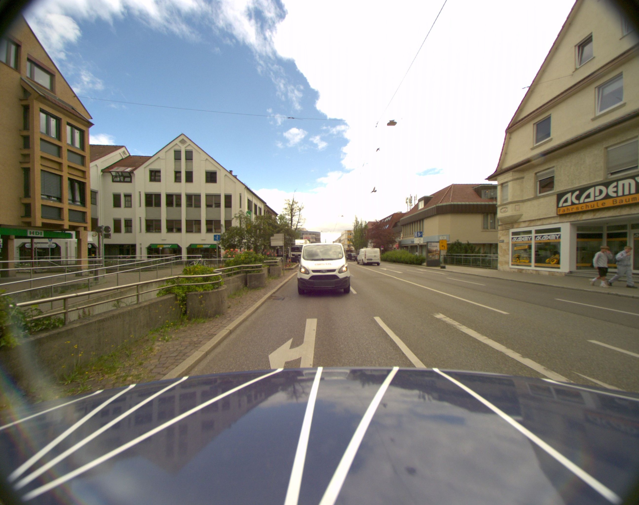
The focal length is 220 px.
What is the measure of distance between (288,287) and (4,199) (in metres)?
14.6

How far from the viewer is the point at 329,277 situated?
26.8 feet

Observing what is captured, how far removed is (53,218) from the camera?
1255 cm

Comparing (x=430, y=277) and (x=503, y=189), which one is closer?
(x=430, y=277)

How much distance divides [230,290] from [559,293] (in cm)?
1273

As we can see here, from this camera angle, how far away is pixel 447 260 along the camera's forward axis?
27.9 metres

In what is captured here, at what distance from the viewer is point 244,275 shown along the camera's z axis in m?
9.38

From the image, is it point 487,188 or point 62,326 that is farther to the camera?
point 487,188

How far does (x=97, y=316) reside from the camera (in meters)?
3.14

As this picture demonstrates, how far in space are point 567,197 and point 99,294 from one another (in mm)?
24685

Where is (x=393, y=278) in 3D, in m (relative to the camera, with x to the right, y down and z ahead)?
(4.36, 1.39, 13.44)

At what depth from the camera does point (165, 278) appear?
1400 cm

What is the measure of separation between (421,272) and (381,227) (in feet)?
94.7

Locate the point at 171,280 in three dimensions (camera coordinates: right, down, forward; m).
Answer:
(-9.54, 1.66, 14.38)

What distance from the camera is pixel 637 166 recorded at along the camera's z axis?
380 inches

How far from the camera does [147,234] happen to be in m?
29.1

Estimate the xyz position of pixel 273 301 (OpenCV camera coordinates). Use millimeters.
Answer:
(-1671, 1642, 7979)

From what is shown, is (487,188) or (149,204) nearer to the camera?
(487,188)

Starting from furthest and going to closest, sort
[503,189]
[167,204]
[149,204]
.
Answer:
[149,204] → [167,204] → [503,189]

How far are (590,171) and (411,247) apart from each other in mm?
31764

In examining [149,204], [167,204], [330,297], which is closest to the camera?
[330,297]

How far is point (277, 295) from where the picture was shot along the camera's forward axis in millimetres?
8992

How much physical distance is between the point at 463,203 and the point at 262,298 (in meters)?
31.6
